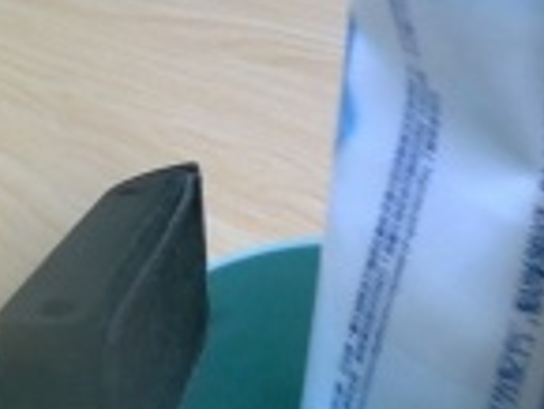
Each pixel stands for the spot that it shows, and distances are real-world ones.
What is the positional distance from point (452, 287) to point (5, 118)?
34.8 centimetres

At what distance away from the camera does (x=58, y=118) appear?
40.0 cm

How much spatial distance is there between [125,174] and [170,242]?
269 millimetres

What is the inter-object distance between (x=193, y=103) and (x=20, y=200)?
84 mm

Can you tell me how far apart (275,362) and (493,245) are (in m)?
0.077

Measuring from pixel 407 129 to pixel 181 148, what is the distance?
256mm

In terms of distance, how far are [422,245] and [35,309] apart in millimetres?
51

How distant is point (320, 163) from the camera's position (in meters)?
0.324

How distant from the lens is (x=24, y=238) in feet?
1.119

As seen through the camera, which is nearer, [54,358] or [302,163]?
[54,358]

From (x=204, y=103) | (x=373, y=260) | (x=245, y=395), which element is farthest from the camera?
(x=204, y=103)

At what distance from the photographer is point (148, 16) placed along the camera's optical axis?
450mm

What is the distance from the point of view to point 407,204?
4.21 inches

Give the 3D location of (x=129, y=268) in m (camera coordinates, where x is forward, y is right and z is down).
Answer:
(0.080, -0.013, 0.006)

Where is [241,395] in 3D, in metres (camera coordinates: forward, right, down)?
(0.167, -0.005, 0.038)

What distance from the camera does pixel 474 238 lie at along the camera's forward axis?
99 millimetres

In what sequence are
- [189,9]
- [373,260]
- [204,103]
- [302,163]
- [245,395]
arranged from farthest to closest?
[189,9]
[204,103]
[302,163]
[245,395]
[373,260]

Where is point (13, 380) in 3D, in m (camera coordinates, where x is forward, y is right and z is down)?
(0.071, -0.021, 0.014)

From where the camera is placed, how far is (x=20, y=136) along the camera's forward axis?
0.396 metres

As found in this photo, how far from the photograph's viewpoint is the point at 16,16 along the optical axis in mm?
491

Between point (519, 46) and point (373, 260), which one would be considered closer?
point (519, 46)

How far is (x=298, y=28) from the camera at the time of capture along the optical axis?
15.79 inches
